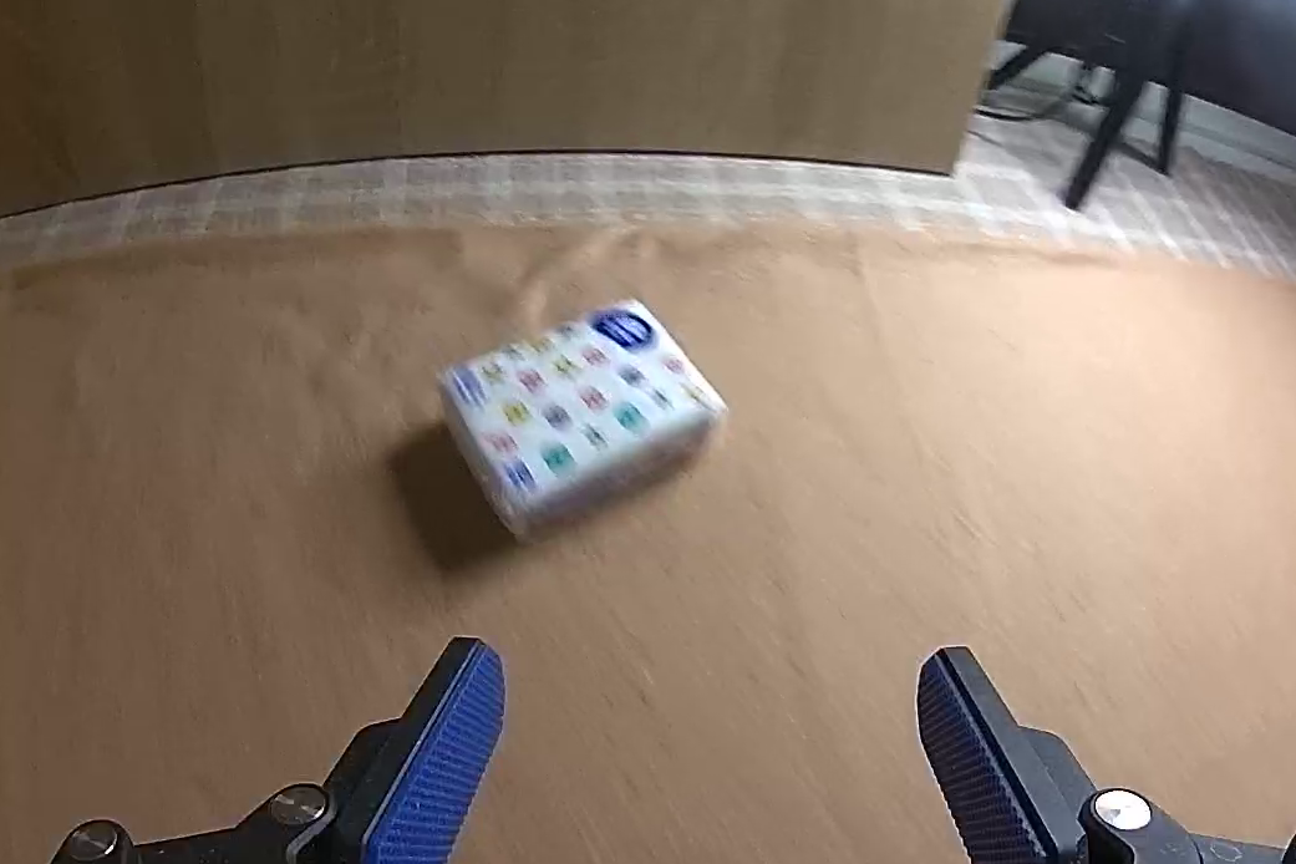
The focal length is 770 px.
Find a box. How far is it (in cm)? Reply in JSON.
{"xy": [572, 416], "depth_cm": 22.7}
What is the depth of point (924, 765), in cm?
21.1
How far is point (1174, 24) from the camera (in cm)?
33.7
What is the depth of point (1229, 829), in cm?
20.6
